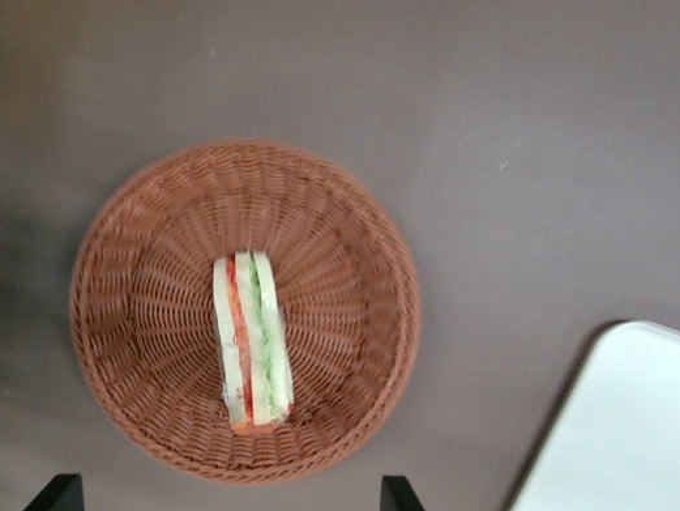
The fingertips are 12.4 in off the tabletop.
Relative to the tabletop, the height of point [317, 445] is 1.8 in.
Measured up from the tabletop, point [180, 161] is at 1.7 in.
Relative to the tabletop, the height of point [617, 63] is 0.0 in.
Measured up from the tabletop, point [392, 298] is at 1.7 in.
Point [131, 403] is 1.4 in above the tabletop.
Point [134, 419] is 1.8 in above the tabletop.
